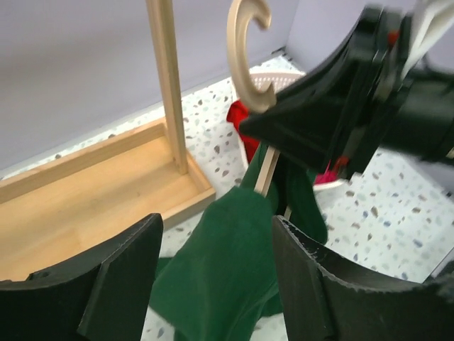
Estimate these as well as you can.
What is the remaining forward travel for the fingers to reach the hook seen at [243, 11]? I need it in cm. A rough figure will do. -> Looks like 11 cm.
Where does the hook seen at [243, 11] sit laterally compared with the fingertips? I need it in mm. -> For the hook seen at [243, 11]: 16 mm to the right.
